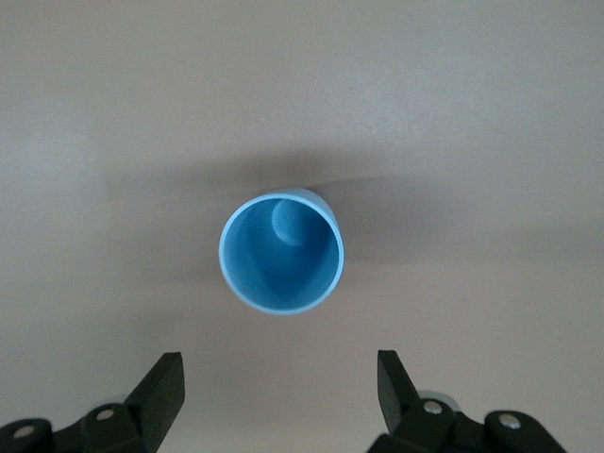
Work out how far the cup located at column 281, row 249 is from the camera's viewpoint.
(1) 68 centimeters
(2) 32 centimeters
Answer: (2)
For this image, determine the depth of the surface at column 373, row 359.
(1) 35 centimeters
(2) 20 centimeters
(3) 111 centimeters
(4) 62 centimeters
Answer: (1)
From where this photo was taken, how far away is the plain brown worktop located at column 491, row 113?
(1) 48 centimeters
(2) 81 centimeters
(3) 29 centimeters
Answer: (3)
How much distance lies between the cup located at column 281, row 249 and the plain brown worktop located at column 491, row 113, point to point?
(1) 21 centimeters
(2) 10 centimeters
Answer: (1)
what depth is the surface at column 532, row 50 at
(1) 59 centimeters
(2) 125 centimeters
(3) 13 centimeters
(4) 28 centimeters
Answer: (4)
I'd like to know the distance between the surface at column 356, row 281 and the surface at column 407, row 131.
(1) 14 centimeters
(2) 28 centimeters
Answer: (1)
